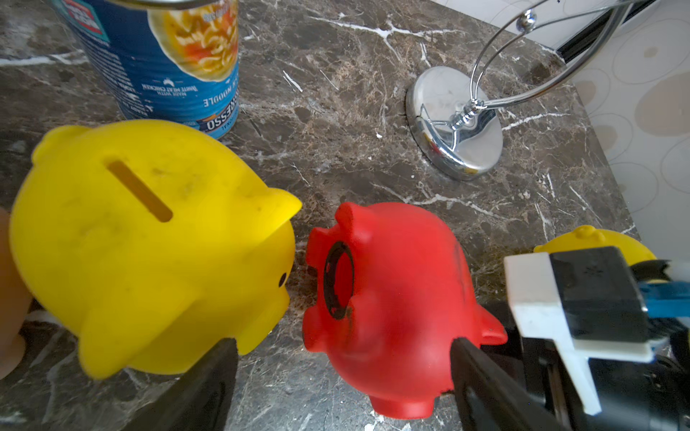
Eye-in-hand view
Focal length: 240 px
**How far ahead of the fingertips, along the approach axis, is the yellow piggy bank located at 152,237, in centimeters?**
1.1 centimeters

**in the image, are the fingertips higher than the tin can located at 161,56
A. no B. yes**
A.

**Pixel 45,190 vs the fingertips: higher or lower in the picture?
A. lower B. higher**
B.

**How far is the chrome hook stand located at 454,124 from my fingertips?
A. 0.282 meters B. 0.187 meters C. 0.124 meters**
A.

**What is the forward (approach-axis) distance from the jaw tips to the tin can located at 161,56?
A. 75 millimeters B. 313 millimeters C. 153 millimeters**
A.

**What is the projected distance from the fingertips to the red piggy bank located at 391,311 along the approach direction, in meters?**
0.020 meters

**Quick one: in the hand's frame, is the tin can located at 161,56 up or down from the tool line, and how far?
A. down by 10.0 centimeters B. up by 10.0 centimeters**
B.

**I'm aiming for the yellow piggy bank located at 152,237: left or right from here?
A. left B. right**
A.

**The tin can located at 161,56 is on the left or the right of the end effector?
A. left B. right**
A.

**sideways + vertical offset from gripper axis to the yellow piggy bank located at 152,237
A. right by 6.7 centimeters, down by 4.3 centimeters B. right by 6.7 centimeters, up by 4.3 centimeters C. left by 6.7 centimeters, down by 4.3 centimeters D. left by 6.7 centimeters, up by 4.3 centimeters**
D.

